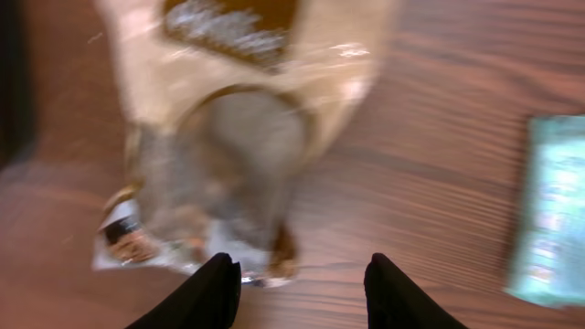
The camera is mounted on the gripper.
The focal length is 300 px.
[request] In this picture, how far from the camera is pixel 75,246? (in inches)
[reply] It's roughly 10.2 inches from the lens.
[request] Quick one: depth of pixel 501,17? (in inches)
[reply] The camera is 6.4 inches from pixel 501,17.
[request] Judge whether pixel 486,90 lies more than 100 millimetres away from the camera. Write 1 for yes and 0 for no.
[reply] 1
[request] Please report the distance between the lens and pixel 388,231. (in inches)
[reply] 8.6 inches from the camera.
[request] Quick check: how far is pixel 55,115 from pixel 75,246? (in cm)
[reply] 11.8 centimetres
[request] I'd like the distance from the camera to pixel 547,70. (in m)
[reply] It's roughly 0.169 metres from the lens.
